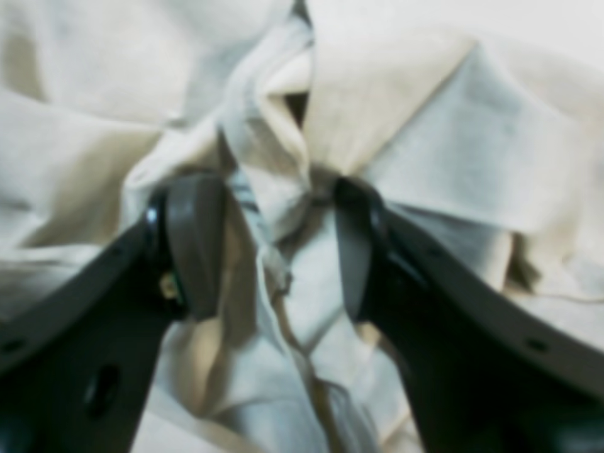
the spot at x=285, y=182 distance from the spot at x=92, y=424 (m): 0.093
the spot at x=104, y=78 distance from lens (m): 0.138
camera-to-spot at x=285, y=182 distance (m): 0.130
